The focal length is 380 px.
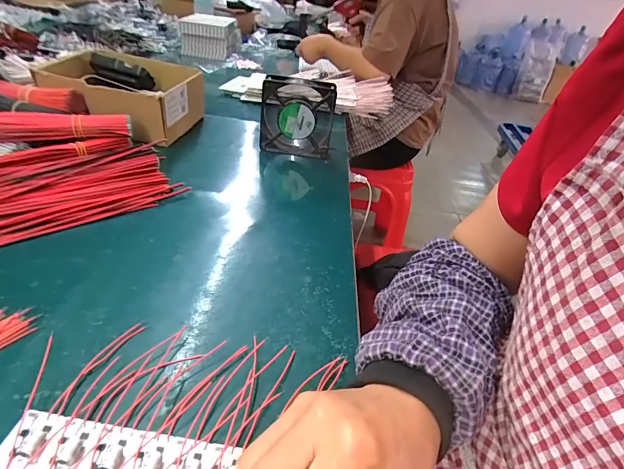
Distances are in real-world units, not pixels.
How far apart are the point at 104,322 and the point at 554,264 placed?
0.35 metres

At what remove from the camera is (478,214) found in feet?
1.17

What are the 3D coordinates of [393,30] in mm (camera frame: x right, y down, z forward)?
(212, -525, 989)

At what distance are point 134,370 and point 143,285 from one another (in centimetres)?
10.7

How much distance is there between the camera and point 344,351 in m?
0.34

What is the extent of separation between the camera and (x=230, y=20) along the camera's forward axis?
134.6cm

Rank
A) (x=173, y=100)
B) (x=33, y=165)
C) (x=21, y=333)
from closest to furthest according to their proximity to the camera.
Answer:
(x=21, y=333)
(x=33, y=165)
(x=173, y=100)

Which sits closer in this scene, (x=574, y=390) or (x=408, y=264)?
(x=574, y=390)

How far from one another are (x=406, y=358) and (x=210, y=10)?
1.72 m

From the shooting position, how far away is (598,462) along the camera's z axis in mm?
183

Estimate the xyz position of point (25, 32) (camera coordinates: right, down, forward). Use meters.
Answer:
(-0.775, -0.544, 1.034)

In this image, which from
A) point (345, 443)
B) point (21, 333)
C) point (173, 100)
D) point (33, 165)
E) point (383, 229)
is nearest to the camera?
point (345, 443)

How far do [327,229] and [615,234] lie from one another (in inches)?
13.40

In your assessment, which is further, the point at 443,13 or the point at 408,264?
the point at 443,13

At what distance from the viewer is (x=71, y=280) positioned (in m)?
0.37

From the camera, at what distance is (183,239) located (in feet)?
1.47

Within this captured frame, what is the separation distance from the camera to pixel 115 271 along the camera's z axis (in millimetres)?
394

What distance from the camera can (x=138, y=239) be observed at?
440 mm

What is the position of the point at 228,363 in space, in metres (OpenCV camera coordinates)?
(-0.067, 0.104, 0.310)

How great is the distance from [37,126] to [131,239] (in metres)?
0.24

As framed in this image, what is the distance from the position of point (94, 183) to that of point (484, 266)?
451 millimetres

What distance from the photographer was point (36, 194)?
0.43 meters

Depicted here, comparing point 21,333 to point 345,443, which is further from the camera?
point 21,333
